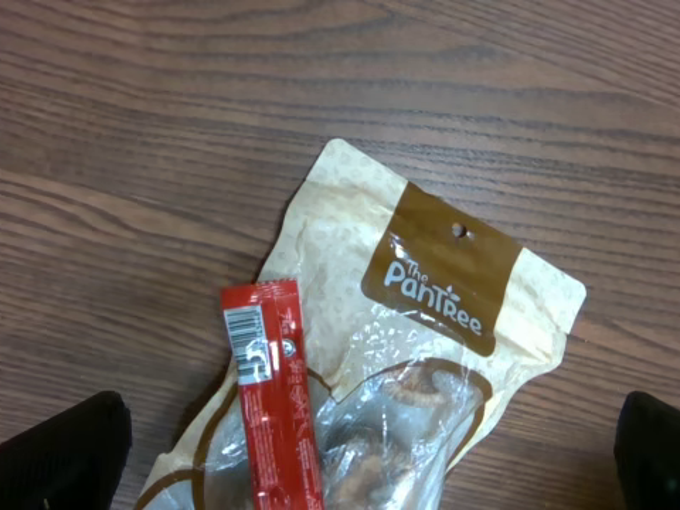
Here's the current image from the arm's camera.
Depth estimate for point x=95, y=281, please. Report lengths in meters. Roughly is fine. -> Roughly 0.22 meters.
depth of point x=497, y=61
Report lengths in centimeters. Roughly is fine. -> It's about 23 centimeters away.
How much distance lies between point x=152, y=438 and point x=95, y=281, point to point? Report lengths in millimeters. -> Best guess: 79 millimeters.
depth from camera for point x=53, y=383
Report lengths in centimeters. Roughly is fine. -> Somewhere near 22 centimeters.
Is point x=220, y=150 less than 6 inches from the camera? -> No.
